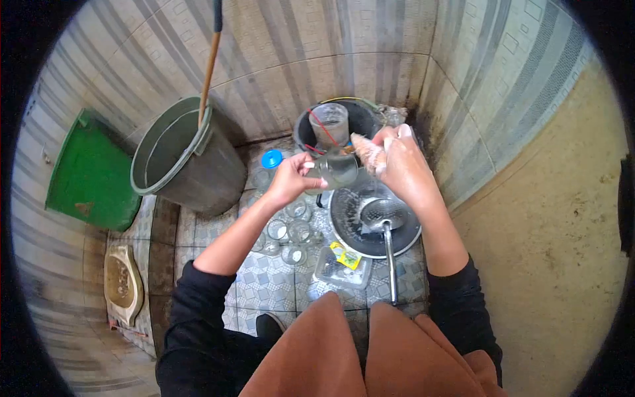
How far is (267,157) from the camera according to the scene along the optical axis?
0.736m

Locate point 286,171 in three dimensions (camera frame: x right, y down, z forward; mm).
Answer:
(-63, -57, 343)

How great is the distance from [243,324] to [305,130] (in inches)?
33.13

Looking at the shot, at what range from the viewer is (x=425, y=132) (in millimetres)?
710

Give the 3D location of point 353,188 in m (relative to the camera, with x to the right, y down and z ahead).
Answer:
(0.116, -0.063, 0.759)

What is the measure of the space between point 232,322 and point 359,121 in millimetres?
1028

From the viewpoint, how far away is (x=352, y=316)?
2.052 feet

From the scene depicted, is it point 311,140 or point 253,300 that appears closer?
point 253,300

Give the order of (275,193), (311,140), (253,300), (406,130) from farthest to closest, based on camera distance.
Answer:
(311,140), (253,300), (275,193), (406,130)

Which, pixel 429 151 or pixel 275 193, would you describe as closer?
pixel 275 193

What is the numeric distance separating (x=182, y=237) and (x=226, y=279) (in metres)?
0.763

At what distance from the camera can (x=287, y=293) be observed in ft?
2.244

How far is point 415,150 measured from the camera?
245 mm

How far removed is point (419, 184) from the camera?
230mm

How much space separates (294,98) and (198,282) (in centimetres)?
69.6

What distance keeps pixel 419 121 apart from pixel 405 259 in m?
0.569

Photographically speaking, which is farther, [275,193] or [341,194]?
[341,194]

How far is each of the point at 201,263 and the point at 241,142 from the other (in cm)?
74.9

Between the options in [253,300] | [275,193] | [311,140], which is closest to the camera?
[275,193]

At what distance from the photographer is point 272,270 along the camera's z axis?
2.356 feet

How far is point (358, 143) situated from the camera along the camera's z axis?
0.312m

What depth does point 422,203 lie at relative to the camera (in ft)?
0.749

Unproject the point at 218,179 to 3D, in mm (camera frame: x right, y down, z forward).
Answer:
(-365, -88, 642)
